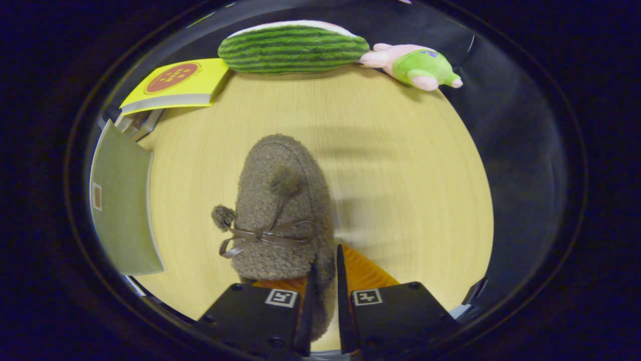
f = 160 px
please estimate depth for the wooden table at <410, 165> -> about 202 mm
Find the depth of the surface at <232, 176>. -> about 179 mm
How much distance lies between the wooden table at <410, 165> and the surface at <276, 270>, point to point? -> about 211 mm
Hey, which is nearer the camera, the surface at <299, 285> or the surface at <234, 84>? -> the surface at <299, 285>
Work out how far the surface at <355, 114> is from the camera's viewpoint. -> about 225 mm
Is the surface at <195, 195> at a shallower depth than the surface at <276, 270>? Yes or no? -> no
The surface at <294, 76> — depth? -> about 252 mm
